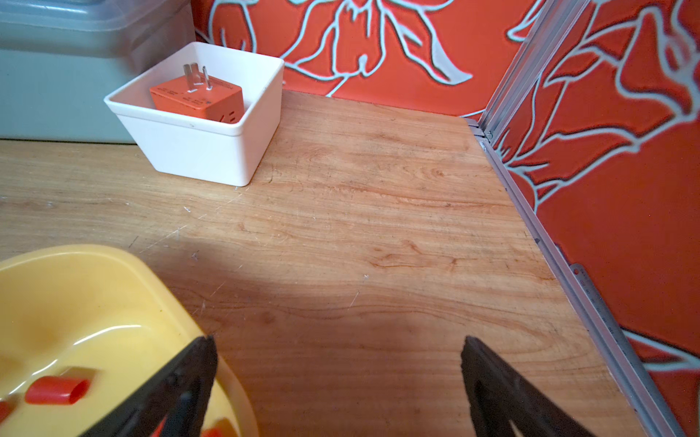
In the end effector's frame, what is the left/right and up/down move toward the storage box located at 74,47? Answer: left by 24.2 cm; up by 11.4 cm
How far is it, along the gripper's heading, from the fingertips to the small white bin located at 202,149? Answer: around 15.7 cm
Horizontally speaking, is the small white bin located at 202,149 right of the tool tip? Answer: no
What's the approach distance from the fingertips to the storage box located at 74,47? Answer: around 19.2 cm
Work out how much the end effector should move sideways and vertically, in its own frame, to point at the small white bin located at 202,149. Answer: left by 12.7 cm; up by 3.8 cm
